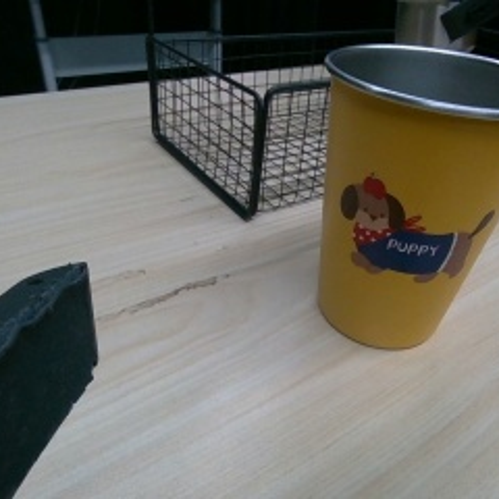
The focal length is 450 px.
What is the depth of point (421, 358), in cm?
20.1
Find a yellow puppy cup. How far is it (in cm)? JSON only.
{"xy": [431, 196], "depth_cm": 14.8}
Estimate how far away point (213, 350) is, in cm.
19.6
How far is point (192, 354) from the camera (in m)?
0.19
